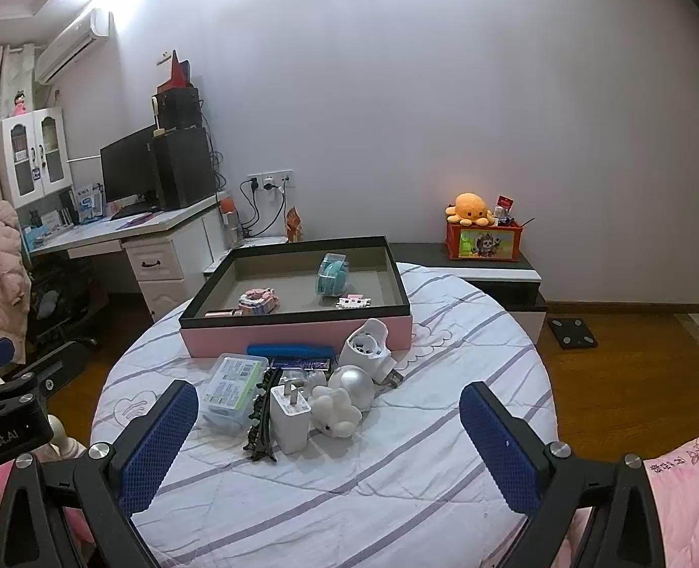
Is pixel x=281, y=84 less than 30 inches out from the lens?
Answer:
No
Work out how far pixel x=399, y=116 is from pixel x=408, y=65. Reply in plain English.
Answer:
Just about 10.1 inches.
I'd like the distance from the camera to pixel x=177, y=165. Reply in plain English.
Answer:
I'd estimate 46.3 inches.
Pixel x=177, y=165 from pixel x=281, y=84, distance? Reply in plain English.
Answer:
roughly 24.2 inches
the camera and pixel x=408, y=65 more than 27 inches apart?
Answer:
Yes
